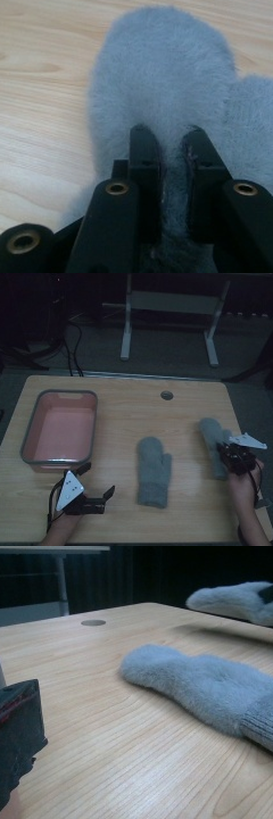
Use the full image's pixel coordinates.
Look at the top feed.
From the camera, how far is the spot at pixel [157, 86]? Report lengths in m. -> 0.108
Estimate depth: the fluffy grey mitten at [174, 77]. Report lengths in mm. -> 111
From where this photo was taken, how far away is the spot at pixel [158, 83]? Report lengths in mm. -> 109
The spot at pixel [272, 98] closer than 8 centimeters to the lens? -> no
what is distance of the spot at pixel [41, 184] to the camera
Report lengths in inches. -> 6.8
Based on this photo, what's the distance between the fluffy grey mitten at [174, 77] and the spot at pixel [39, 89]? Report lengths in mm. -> 143
